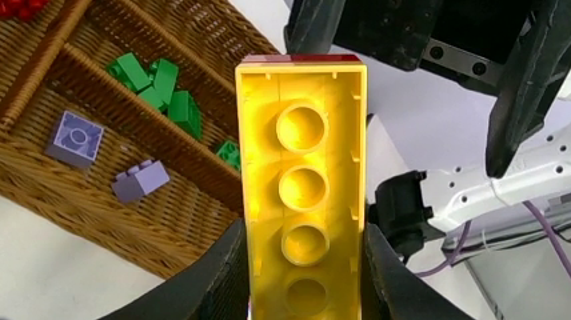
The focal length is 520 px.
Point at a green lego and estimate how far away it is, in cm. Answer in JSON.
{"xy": [124, 68], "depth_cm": 44.2}
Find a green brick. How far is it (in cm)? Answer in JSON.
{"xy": [163, 71], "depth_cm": 48.0}
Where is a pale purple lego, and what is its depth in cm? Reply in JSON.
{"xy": [74, 144], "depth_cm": 39.4}
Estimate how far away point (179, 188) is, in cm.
49.1
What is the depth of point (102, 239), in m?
0.41
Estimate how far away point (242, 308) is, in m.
0.12
